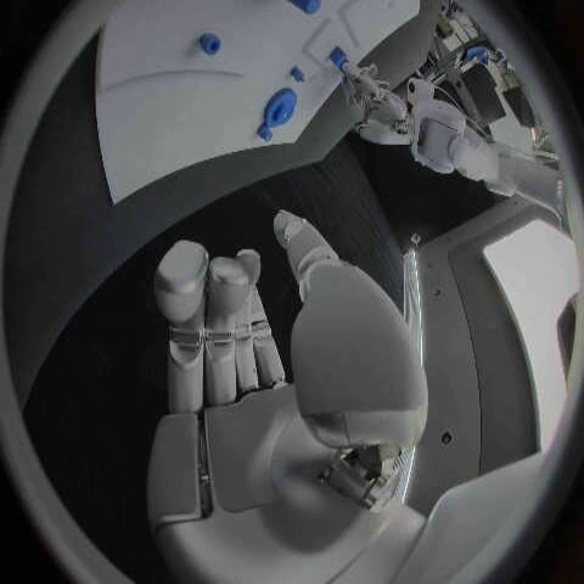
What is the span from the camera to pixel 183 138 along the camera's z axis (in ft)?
0.426

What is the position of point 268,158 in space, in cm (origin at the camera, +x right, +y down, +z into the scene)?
(-4.7, -25.8, 34.7)

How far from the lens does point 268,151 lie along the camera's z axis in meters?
0.314

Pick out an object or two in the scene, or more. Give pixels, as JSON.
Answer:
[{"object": "board", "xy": [158, 110]}]

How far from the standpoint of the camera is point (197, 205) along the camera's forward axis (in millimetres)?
277

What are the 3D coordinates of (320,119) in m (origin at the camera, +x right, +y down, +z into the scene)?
(0.087, -0.362, 0.336)

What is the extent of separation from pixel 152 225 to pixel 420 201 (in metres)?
3.374

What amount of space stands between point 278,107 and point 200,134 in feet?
0.395

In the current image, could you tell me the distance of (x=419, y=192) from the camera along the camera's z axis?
207.6 centimetres

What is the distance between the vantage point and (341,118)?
1.320 feet

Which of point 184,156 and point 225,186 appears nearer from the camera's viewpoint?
point 184,156

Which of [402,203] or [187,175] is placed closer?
[187,175]

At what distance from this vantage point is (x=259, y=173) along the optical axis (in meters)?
0.381

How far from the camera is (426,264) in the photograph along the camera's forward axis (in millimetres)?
2197

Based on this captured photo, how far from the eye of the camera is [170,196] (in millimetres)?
193

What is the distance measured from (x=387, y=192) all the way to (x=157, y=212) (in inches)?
123.75

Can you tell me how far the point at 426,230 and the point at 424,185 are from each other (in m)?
0.659

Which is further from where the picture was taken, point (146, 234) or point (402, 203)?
point (402, 203)
